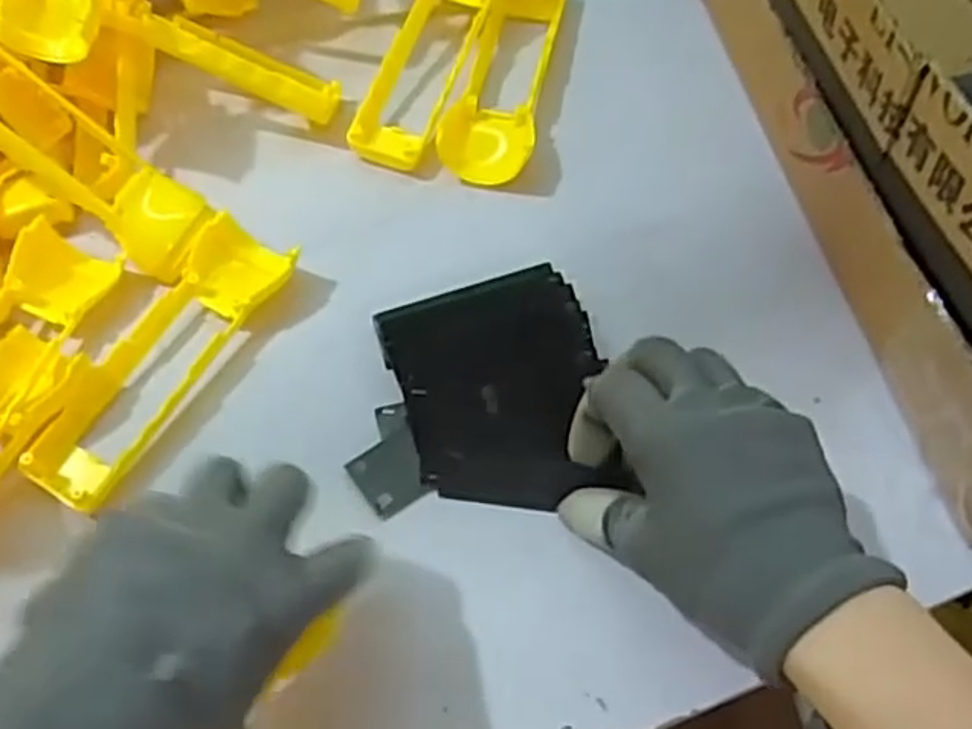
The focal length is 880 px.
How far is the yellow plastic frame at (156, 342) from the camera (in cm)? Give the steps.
Opposite edges: (257, 239), (49, 493)
Physical size ≈ 16.0 cm
Apparent size = √((257 - 49)² + (493 - 239)²) = 328 px
Depth = focal length · physical size / apparent size = 880 · 16.0 / 328 = 42.9 cm
